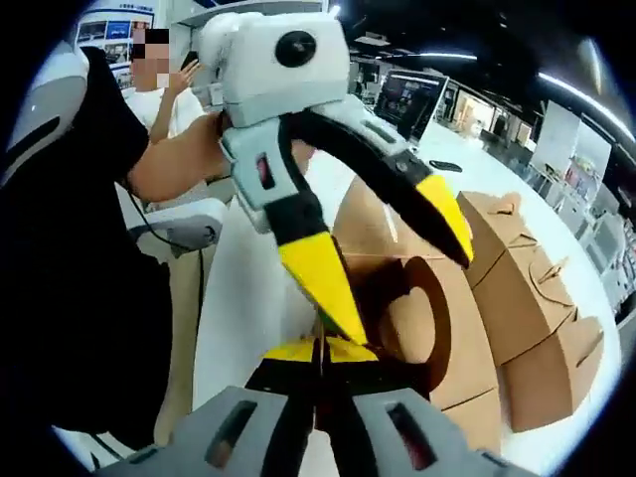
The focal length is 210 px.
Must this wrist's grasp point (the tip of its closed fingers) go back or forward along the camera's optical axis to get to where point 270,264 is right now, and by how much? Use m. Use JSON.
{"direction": "forward", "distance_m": 0.093}

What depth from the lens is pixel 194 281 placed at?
0.995 ft

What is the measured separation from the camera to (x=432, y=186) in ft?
0.310

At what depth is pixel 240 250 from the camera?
0.759 ft

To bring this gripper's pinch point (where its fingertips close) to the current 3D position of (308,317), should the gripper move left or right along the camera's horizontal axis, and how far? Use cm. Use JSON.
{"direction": "left", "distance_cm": 2.3}

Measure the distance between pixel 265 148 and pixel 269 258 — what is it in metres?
0.148

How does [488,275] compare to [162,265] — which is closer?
[488,275]

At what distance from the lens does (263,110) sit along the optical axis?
3.85 inches

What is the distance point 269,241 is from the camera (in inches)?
9.62

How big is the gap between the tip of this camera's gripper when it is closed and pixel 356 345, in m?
0.034

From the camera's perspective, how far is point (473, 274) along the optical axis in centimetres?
19.2

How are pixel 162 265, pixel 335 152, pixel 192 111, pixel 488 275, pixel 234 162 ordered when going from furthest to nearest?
pixel 192 111
pixel 162 265
pixel 488 275
pixel 335 152
pixel 234 162

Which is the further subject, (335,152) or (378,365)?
(335,152)

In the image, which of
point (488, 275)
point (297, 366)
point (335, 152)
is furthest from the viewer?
point (488, 275)

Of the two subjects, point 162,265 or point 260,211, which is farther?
point 162,265

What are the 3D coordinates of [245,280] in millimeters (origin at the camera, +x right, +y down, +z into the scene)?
(-77, 42, 203)

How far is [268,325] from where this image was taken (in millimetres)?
172

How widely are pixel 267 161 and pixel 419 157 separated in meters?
0.537

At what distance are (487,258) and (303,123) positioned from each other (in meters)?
0.216

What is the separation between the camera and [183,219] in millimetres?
385

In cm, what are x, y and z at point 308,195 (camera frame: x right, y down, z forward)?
(-0.5, -1.9, 8.8)

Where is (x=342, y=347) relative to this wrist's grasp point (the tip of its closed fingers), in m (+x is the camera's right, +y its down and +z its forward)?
(-0.001, -0.004, -0.036)

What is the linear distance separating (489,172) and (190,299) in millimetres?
945

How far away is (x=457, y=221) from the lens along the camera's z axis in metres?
0.092

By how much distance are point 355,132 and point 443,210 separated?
0.064 m

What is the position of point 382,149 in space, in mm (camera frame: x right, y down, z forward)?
(33, -49, 102)

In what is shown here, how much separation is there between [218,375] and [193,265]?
0.254m
